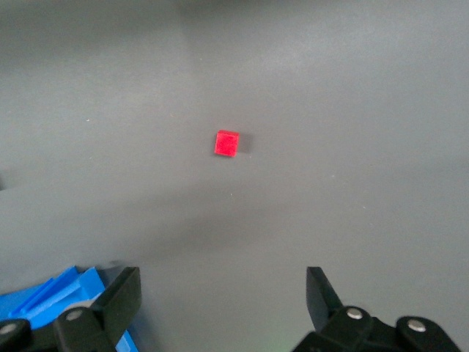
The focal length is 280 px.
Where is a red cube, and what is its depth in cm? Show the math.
Position in the image: (227, 138)
Opposite edges: (224, 155), (228, 131)
Span in the image = sqrt((228 - 224)^2 + (155 - 131)^2) = 24 px
True span: about 4.0 cm
Depth = focal length * true span / span in the image = 280 * 4.0 / 24 = 46.7 cm
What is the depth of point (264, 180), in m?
0.520
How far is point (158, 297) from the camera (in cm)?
60.1
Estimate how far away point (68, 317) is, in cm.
10.3
